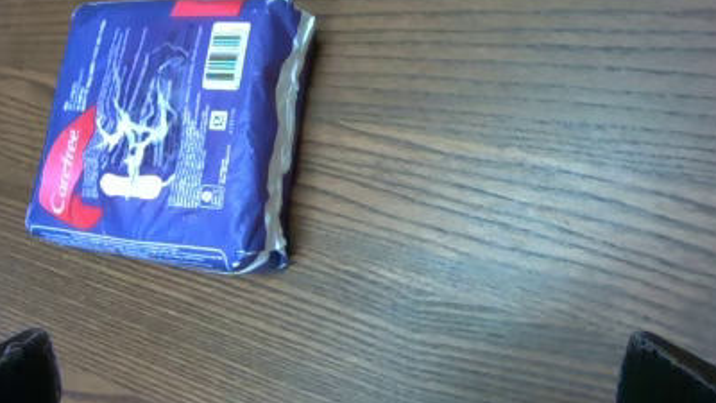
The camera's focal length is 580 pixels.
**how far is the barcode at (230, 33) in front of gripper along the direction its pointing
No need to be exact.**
around 19 centimeters

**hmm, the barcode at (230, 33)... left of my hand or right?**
left

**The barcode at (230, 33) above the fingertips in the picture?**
yes

